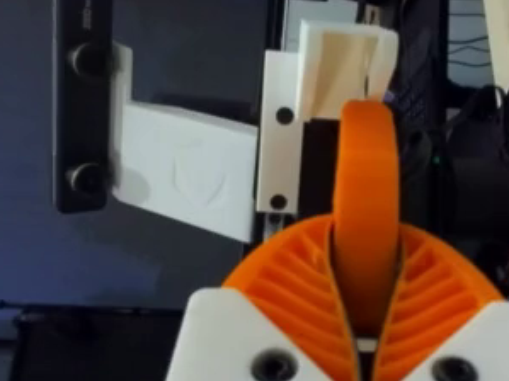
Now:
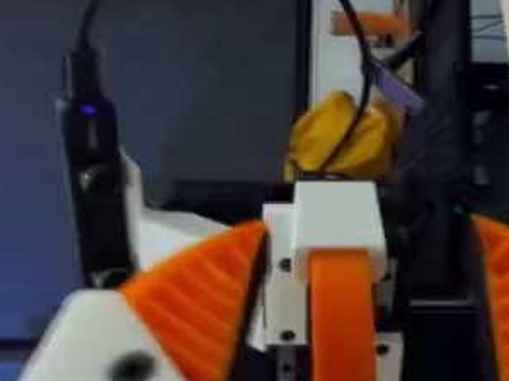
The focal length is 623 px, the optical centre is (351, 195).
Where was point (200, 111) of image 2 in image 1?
hidden
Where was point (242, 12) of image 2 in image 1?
[213, 19]
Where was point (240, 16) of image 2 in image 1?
[211, 22]
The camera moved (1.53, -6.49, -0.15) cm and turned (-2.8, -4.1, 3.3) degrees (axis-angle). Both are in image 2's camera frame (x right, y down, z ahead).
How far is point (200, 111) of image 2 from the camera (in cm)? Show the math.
In image 1: hidden, so can't triangulate
Depth by eye ≈ 224.5 cm
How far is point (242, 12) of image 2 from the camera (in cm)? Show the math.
In image 1: (213, 19)
Lens distortion: small
Without the rotation = (213, 19) rotated by (2.8, 4.1, -3.3) degrees = (247, -5)
Shift in y = -5 - 12 = -17 px
Pixels from centre = -5 - 195 = -200 px
Depth = (focal length × move down - pixels from centre × move ahead) / shift = (623 × (-6.49) - (-200) × (-0.15)) / (-17) = (-4043.27 - 30) / (-17) = -4073.27 / (-17) = 239.6 cm
